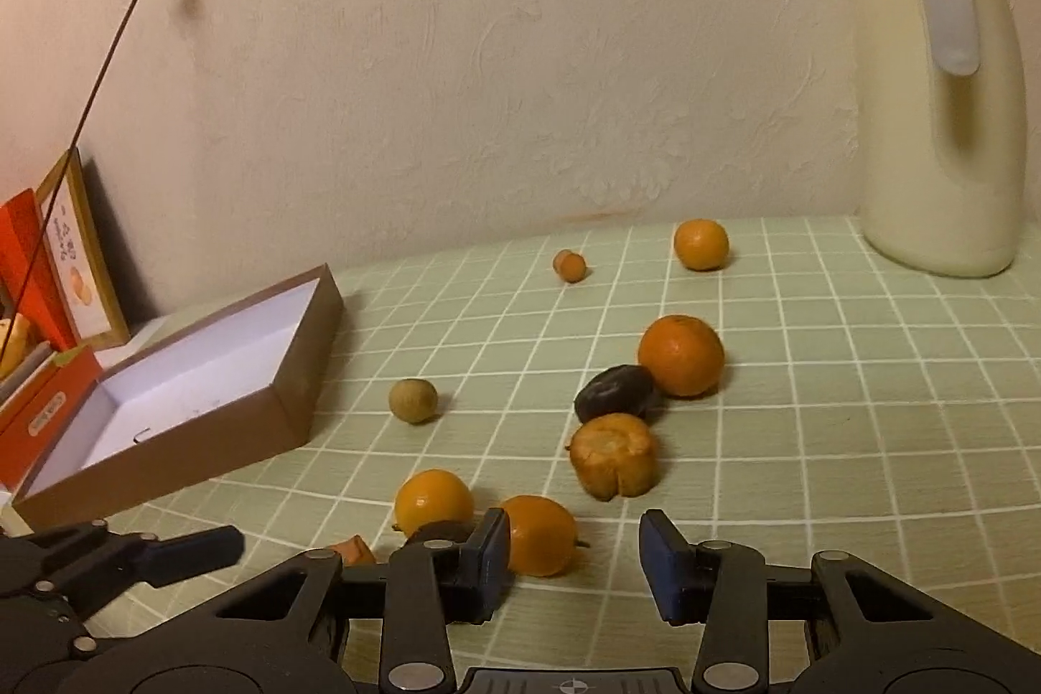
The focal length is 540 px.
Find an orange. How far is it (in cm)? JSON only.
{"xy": [680, 348], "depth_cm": 24.8}
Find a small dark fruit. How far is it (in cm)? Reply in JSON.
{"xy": [624, 387], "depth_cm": 24.1}
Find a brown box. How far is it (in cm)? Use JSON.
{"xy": [269, 339], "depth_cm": 44.9}
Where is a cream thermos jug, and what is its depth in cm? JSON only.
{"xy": [939, 53], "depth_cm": 18.8}
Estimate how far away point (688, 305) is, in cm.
33.6
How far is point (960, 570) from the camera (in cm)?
15.3
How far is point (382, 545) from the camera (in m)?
0.229
